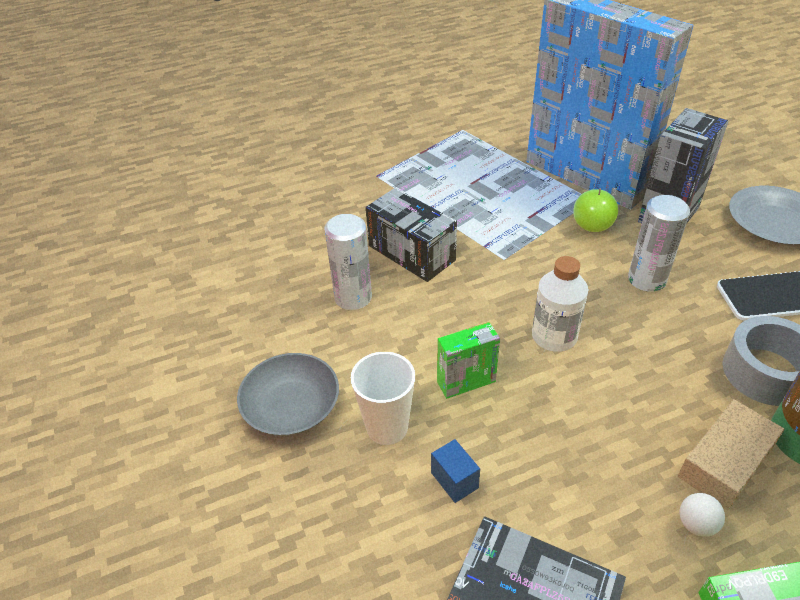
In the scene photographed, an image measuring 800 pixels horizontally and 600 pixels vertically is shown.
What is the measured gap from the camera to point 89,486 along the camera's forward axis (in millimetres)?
785

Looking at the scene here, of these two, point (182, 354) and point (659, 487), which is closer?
point (659, 487)

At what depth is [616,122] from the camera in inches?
40.65

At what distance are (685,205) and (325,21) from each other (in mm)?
1069

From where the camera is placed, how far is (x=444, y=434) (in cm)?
81.8

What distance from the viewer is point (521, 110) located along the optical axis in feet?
4.35

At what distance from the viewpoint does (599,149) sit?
1.08 meters

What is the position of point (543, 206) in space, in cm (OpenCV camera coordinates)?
(23.0, -15.0, 111.6)

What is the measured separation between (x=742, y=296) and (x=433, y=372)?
44.1 centimetres

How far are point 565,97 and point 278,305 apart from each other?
542 millimetres

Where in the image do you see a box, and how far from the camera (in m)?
(604, 93), 1.020 m

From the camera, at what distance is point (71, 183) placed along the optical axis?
1.21m

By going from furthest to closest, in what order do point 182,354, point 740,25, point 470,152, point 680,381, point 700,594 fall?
point 740,25
point 470,152
point 182,354
point 680,381
point 700,594

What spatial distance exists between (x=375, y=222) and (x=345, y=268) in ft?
0.43

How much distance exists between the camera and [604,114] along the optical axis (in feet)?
3.41

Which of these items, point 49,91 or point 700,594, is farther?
point 49,91

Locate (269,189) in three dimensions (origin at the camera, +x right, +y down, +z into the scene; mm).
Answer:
(-221, -187, 1174)

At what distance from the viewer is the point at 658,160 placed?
0.99 m
